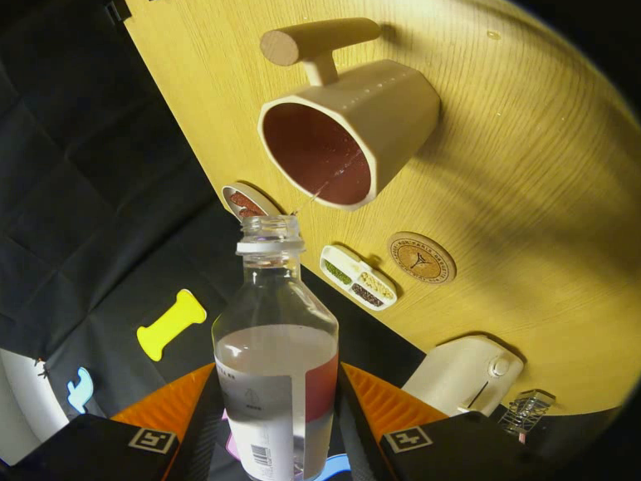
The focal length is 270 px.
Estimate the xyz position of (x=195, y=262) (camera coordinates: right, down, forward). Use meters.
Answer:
(-0.444, 0.084, 0.896)

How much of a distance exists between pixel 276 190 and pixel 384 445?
41.6 centimetres

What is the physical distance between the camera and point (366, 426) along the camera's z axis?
0.251 feet

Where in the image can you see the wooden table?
[533, 224]

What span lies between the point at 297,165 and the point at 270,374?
128 mm

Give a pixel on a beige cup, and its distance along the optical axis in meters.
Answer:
[384,112], 0.105 meters

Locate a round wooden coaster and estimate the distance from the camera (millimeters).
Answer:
[421,258], 299 millimeters

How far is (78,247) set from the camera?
29.57 inches

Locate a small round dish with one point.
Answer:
(247, 200)

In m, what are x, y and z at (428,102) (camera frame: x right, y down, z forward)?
(0.063, -0.089, 0.126)

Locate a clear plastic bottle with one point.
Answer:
[276, 349]

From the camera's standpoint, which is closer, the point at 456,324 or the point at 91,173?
the point at 456,324

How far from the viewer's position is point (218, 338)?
105 millimetres

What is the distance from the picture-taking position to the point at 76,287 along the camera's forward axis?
2.600 feet

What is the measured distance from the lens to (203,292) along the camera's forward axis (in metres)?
0.820

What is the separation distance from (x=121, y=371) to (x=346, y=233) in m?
0.976

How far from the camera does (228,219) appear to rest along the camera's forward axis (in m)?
0.984

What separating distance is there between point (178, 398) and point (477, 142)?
22.9 centimetres

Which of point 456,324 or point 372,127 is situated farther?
point 456,324

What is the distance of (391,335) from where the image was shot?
65.0 cm

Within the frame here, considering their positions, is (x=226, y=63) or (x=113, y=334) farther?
(x=113, y=334)

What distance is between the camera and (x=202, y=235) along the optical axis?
0.966 meters
